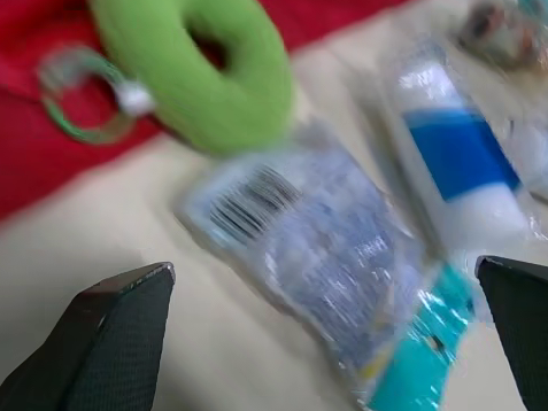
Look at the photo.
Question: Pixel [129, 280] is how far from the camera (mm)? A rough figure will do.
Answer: Around 83 mm.

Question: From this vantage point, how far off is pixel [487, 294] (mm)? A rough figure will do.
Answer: I'd estimate 100 mm.

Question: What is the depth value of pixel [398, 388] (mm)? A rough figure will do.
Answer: The depth is 131 mm.

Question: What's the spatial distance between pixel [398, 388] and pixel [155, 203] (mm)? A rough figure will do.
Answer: Approximately 92 mm.

